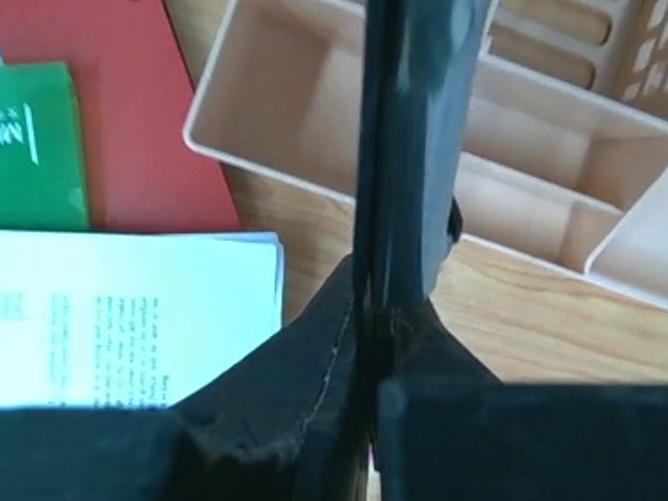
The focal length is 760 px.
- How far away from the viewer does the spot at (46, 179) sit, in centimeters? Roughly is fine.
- Maybe 31cm.
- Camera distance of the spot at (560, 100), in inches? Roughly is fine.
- I'd estimate 11in.
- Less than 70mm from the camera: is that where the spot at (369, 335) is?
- nope
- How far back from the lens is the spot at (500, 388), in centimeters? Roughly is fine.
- That's 3cm.
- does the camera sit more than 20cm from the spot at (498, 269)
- yep
